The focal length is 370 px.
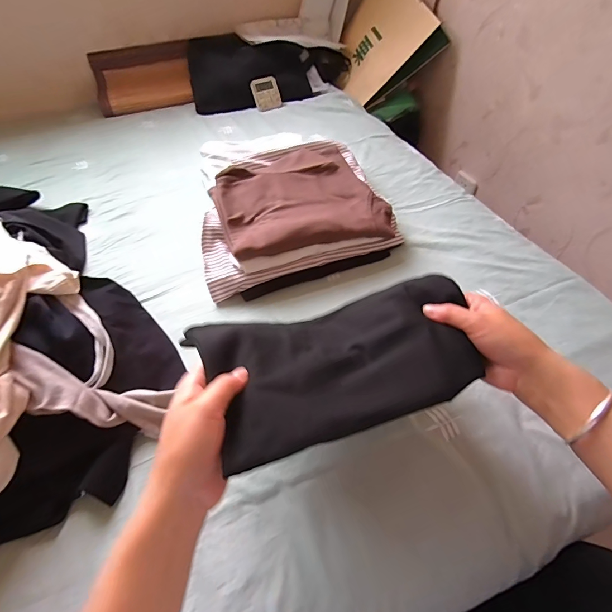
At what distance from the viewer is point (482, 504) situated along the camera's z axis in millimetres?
430

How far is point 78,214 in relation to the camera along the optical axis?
0.77 metres

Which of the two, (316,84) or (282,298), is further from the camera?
(316,84)

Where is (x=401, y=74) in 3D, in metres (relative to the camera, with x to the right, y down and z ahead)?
(0.286, -0.691, 1.132)

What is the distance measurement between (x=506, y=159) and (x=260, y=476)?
102.1 cm

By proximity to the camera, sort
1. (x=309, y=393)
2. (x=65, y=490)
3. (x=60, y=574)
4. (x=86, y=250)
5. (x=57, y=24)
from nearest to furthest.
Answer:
(x=309, y=393) < (x=60, y=574) < (x=65, y=490) < (x=86, y=250) < (x=57, y=24)

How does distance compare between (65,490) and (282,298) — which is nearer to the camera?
(65,490)

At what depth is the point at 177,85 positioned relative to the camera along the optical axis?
115.9 cm

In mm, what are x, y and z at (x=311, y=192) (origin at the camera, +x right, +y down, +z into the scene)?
(9, -209, 693)

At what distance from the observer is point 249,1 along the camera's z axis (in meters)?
1.22

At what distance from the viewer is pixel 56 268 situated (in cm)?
51.6

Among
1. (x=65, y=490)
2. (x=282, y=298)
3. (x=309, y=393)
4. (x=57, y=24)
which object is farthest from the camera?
(x=57, y=24)

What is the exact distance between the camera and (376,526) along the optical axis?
426mm

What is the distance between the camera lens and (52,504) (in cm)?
42.0

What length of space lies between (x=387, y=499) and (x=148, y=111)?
1195 mm

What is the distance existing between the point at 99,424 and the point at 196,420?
242 mm

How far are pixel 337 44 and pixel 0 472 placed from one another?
1375mm

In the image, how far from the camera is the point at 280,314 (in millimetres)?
601

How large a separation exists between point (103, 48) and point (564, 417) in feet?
4.91

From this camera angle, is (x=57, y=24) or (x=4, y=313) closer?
(x=4, y=313)

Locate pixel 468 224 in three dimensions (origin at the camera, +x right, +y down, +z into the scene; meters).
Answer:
(0.311, -0.156, 0.717)

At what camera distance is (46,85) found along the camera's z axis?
1.14m

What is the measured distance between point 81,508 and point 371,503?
33.7 cm
